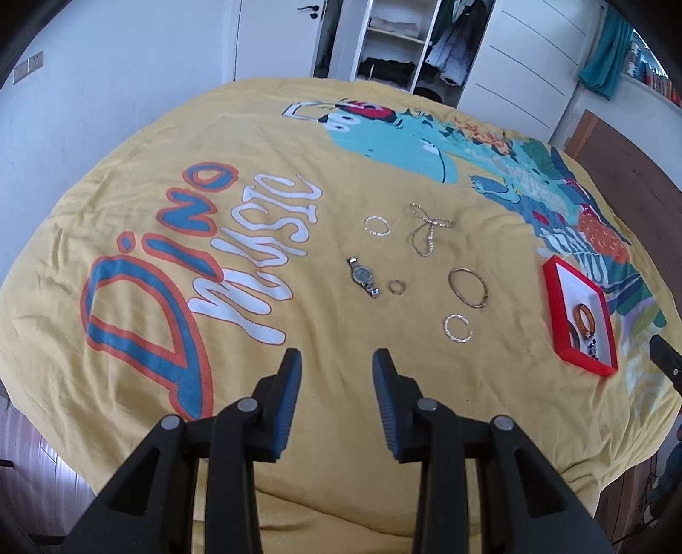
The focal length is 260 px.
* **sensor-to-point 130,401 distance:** 163 mm
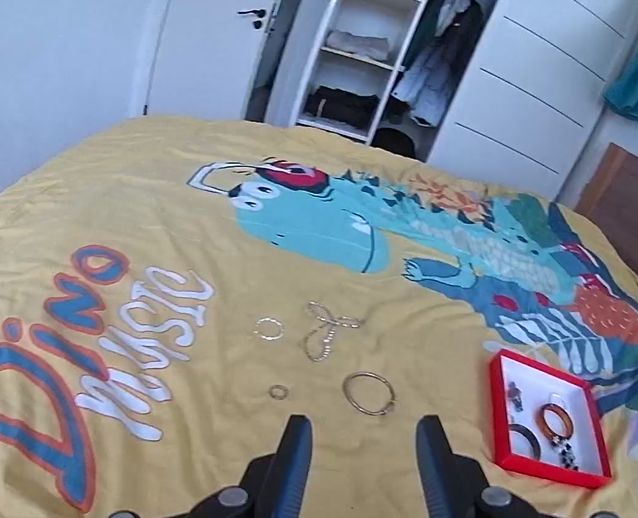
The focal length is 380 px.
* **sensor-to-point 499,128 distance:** 1592 mm
